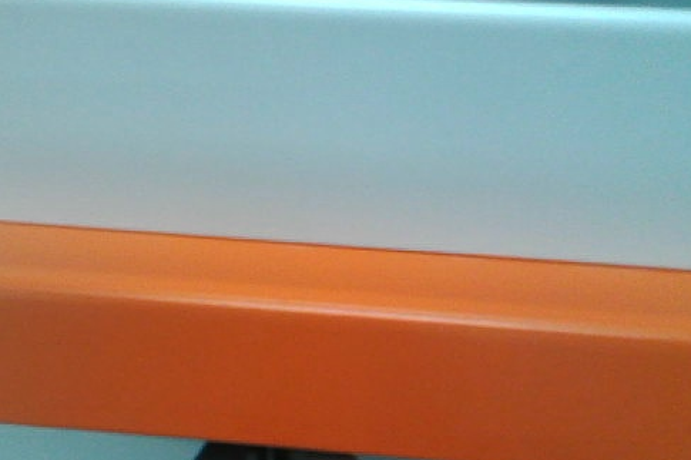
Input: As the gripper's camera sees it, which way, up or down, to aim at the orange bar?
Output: Head up to aim at the orange bar.
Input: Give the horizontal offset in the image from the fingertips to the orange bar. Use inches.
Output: I'd say 1 inch right.
